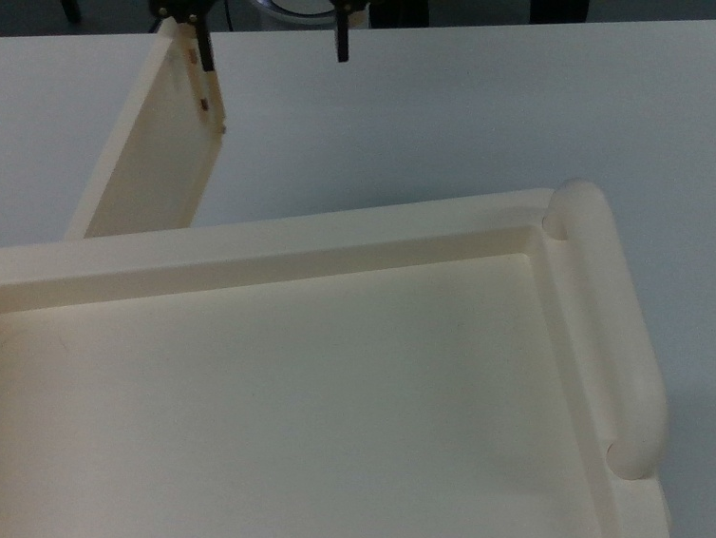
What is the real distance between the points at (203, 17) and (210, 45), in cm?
2.3
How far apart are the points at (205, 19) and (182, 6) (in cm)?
2.1
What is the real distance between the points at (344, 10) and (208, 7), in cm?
8.7
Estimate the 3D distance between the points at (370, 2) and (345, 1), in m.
0.02
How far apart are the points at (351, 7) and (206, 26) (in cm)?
9.7
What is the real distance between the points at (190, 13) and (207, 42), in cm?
2.4
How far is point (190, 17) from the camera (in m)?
0.55
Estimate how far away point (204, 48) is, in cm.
56.7
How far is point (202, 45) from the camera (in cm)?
56.4
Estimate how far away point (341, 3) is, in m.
0.55
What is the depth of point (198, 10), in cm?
54.2
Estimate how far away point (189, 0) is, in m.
0.55
